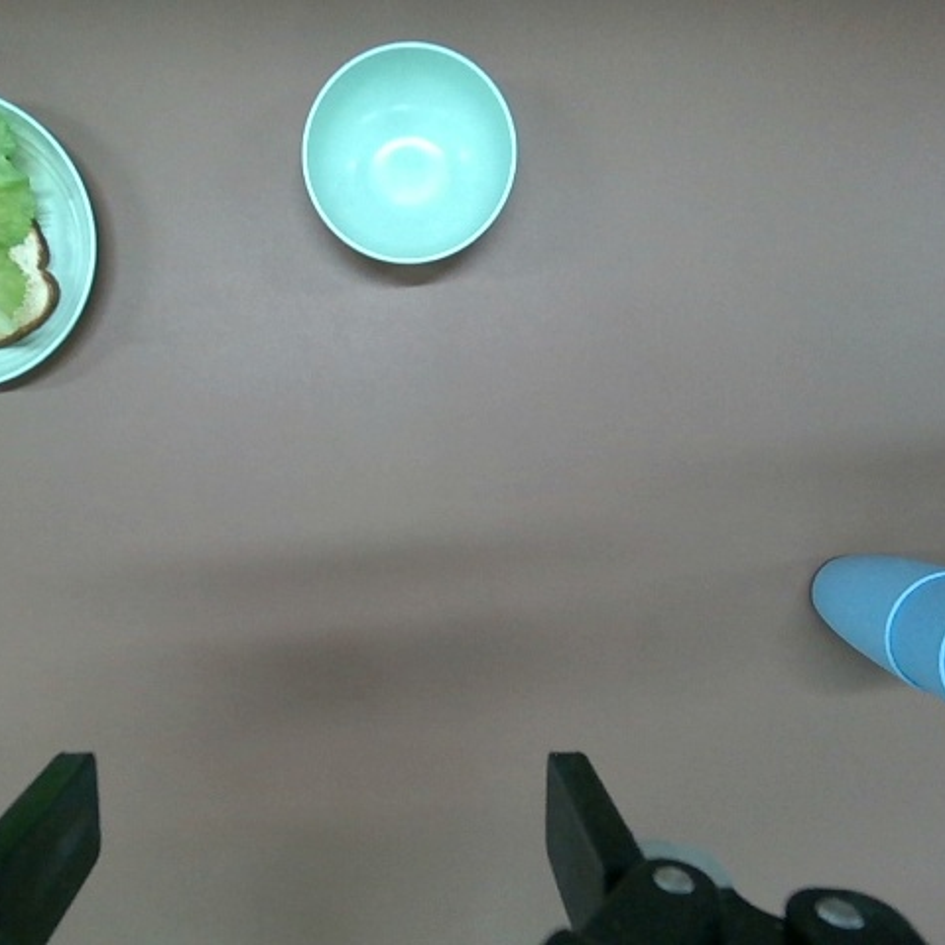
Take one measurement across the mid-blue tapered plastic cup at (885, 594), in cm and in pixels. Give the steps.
Physical size ~ 6.7 cm
Edges: (852, 644), (910, 560)
Size in pixels = sqrt((910 - 852)**2 + (644 - 560)**2) = 102 px
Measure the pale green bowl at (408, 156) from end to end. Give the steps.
Physical size ~ 13.6 cm
Edges: (410, 42), (410, 262)
Size in pixels = 262 - 42 = 220 px
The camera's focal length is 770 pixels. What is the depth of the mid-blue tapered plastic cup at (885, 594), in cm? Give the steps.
Distance from the camera = focal length * physical size / size in pixels = 770 * 6.7 / 102 = 50.6 cm
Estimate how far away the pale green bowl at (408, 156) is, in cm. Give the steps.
Distance from the camera = focal length * physical size / size in pixels = 770 * 13.6 / 220 = 47.6 cm
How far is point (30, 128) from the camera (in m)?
0.506
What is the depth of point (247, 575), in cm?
56.4
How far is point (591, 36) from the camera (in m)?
0.523
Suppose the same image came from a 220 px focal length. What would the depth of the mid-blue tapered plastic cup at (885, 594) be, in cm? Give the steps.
Distance from the camera = focal length * physical size / size in pixels = 220 * 6.7 / 102 = 14.5 cm
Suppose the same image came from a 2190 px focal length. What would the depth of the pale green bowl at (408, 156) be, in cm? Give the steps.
Distance from the camera = focal length * physical size / size in pixels = 2190 * 13.6 / 220 = 135.4 cm
